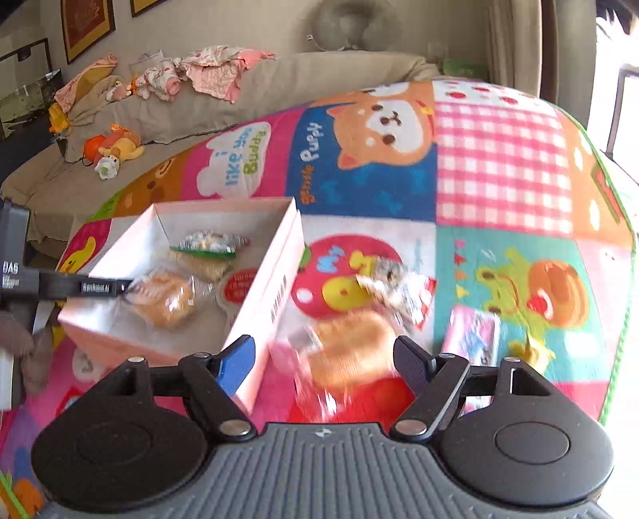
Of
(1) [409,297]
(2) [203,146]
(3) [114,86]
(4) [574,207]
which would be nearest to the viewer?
(1) [409,297]

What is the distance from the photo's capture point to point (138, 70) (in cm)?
116.4

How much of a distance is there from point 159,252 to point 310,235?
0.655 ft

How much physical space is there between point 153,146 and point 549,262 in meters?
1.528

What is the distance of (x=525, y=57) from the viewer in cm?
45.3

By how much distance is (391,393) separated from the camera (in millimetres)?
208

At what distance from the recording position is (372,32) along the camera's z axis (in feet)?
2.598

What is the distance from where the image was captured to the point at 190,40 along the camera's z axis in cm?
102.2

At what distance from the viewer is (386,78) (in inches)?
31.77

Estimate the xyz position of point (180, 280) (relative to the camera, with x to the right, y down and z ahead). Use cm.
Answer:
(-13.9, 1.1, 26.9)

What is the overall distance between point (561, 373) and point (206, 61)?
1.345 meters

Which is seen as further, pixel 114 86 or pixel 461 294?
pixel 114 86

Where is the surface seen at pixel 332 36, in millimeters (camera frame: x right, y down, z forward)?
(35, -868, 858)

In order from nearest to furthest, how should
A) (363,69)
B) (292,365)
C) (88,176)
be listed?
(292,365)
(363,69)
(88,176)

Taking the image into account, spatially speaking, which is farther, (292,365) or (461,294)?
(461,294)

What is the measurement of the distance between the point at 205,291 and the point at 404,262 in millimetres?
210

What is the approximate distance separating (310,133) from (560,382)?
42.1 cm

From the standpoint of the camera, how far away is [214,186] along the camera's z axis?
17.09 inches

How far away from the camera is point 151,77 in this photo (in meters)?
0.958

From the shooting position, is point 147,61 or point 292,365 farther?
point 147,61

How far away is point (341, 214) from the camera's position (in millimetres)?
378

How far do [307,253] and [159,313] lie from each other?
174 mm

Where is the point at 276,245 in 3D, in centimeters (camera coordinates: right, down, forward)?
(-4.0, -2.1, 25.8)
